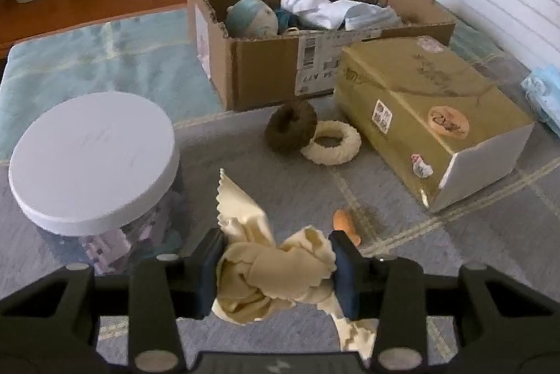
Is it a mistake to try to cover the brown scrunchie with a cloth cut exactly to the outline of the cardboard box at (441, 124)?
no
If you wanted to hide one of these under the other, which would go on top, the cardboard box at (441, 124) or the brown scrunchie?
the cardboard box
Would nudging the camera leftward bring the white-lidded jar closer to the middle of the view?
yes
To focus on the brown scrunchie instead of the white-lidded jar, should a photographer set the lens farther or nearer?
farther
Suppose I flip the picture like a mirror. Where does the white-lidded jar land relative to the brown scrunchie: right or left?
right
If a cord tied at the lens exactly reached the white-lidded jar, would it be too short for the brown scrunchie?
yes
